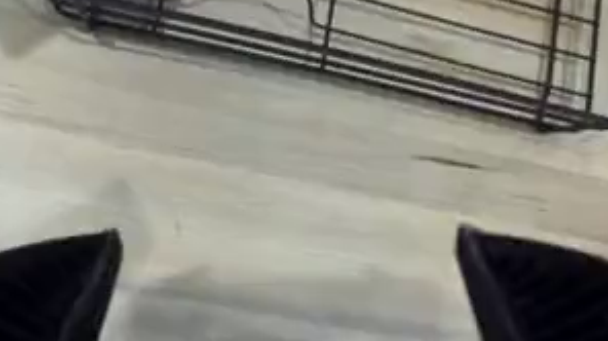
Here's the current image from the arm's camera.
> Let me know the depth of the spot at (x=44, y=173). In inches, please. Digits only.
18.0
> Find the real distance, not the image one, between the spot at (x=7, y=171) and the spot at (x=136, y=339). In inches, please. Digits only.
5.1
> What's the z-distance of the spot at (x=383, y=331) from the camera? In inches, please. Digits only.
19.3
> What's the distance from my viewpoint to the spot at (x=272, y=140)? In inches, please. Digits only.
19.4
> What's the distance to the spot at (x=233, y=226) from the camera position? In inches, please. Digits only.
18.9
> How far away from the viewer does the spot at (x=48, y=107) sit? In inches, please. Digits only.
18.3
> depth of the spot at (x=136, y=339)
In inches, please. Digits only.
17.9
